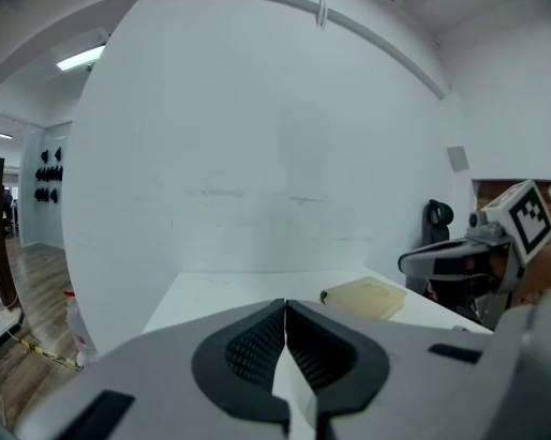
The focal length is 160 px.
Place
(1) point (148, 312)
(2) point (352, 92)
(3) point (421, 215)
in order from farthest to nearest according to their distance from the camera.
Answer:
(3) point (421, 215) → (2) point (352, 92) → (1) point (148, 312)

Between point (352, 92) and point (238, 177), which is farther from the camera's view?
point (352, 92)

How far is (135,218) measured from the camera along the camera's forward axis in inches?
18.36

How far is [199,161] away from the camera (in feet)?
1.643

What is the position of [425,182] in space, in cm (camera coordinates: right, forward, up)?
(96.1, 79.8, 24.7)

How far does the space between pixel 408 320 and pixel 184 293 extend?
62.0cm

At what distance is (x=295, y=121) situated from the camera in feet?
1.836

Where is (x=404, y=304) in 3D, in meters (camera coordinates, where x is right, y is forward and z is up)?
(0.403, 0.387, -0.268)

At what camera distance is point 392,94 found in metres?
0.669

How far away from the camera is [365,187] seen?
667 millimetres

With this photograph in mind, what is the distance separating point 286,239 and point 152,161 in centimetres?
55.0

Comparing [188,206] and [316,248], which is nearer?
[188,206]

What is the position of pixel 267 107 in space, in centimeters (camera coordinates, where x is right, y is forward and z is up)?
(-3.3, 53.0, 41.6)

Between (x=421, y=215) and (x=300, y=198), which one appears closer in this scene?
(x=300, y=198)

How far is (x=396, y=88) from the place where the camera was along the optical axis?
0.674 m

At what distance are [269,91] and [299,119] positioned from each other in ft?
0.520

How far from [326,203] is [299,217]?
12.8 centimetres

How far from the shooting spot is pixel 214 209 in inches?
20.87

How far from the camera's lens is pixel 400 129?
70.0 cm

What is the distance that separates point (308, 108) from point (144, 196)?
686 millimetres

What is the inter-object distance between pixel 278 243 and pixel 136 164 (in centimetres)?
58.0

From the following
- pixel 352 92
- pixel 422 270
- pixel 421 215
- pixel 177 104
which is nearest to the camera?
pixel 422 270

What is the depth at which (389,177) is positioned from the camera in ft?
2.304
